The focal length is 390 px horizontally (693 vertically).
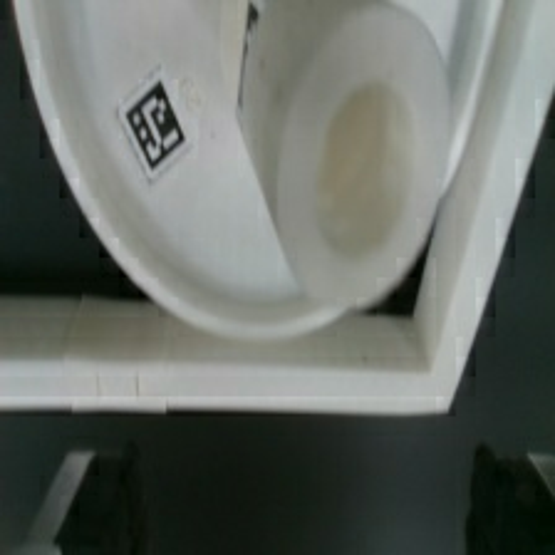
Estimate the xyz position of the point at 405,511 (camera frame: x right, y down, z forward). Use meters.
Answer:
(0.102, 0.111, 0.325)

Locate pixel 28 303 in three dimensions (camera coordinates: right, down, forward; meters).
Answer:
(-0.142, 0.010, 0.220)

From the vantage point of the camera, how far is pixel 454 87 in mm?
192

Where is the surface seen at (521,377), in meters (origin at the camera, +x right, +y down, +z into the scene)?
(0.173, 0.042, 0.282)

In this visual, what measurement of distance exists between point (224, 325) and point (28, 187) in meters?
0.106

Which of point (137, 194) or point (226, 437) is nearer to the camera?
point (137, 194)

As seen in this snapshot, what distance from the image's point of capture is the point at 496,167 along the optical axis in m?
0.186

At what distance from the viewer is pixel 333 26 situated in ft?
0.259

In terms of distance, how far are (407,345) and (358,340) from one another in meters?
0.031

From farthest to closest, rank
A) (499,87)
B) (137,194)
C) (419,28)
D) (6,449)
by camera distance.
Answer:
(6,449) > (137,194) > (499,87) > (419,28)

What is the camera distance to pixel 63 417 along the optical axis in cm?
25.3

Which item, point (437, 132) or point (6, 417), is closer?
point (437, 132)

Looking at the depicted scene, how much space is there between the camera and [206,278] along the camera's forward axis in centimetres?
22.0

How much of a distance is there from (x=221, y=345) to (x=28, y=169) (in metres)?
0.109

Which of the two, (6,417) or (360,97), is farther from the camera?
(6,417)

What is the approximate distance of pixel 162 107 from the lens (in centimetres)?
18.5

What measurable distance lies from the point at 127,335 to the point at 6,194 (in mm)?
71

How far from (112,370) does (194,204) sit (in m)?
0.069

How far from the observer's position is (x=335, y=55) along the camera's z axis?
0.262 feet

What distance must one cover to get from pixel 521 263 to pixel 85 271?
260 mm

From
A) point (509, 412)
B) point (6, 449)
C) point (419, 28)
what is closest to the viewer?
point (419, 28)

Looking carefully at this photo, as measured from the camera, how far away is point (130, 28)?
17.1 centimetres

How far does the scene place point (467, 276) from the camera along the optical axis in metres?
0.206
